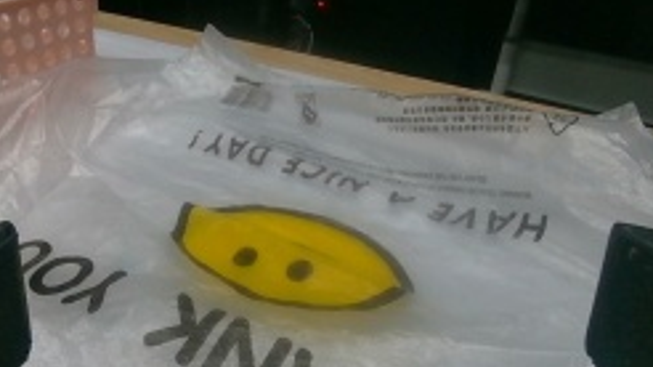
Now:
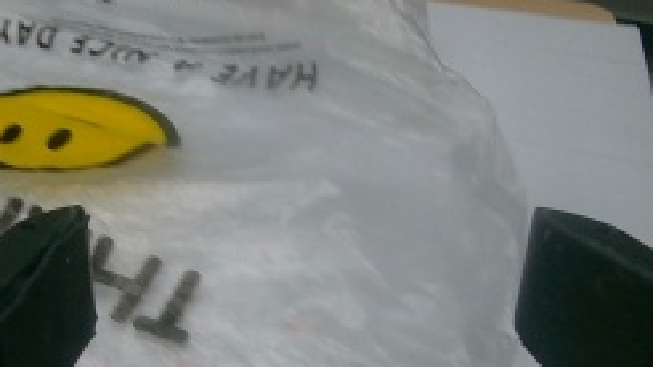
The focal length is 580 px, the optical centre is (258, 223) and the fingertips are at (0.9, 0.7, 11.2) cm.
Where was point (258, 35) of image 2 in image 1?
[478, 178]
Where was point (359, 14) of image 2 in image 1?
[605, 174]
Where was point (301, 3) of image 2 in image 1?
[534, 154]
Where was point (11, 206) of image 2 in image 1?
[281, 347]
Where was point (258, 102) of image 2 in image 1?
[481, 247]
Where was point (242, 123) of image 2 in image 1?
[471, 270]
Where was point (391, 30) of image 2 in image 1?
[643, 195]
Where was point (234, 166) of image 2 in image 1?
[483, 322]
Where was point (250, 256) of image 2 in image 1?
out of view
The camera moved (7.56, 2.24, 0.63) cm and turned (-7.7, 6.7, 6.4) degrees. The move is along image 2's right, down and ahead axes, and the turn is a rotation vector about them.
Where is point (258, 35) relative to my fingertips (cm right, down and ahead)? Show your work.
Match in image 1: (478, 178)
Lens distortion: small
Corrected for the turn = (478, 178) rotated by (7.7, -6.7, -6.4) degrees = (397, 81)
Shift in x = 397 - 258 = 139 px
Pixels from centre = 397 - 258 = 139 px
Depth = (focal length × move right - pixels from centre × move ahead) / shift = (580 × 7.56 - 139 × 0.63) / 139 = (4384.8 - 87.57) / 139 = 4297.23 / 139 = 30.9 cm
Right of the camera = (x - centre x) × depth / focal length = (258 - 258) × 30.9 / 580 = 0.0 cm
Down from the camera = (y - centre y) × depth / focal length = (35 - 223) × 30.9 / 580 = -10.0 cm
Offset = (right, down, depth) - fingertips = (0.0, -10.0, 30.9) - (0.9, 0.7, 11.2) = (-0.9, -10.7, 19.7) cm
Between the fingers? no
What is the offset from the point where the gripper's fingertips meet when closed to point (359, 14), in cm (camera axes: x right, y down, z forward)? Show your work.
Match in image 1: (605, 174)
Lens distortion: small
Corrected for the turn = (605, 174) rotated by (7.7, -6.7, -6.4) degrees = (514, 66)
Shift in x = 514 - 359 = 155 px
Pixels from centre = 514 - 258 = 256 px
Depth = (focal length × move right - pixels from centre × move ahead) / shift = (580 × 7.56 - 256 × 0.63) / 155 = (4384.8 - 161.28) / 155 = 4223.52 / 155 = 27.2 cm
Right of the camera = (x - centre x) × depth / focal length = (359 - 258) × 27.2 / 580 = 4.7 cm
Down from the camera = (y - centre y) × depth / focal length = (14 - 223) × 27.2 / 580 = -9.8 cm
Offset = (right, down, depth) - fingertips = (4.7, -9.8, 27.2) - (0.9, 0.7, 11.2) = (3.8, -10.5, 16.0) cm
Between the fingers? no
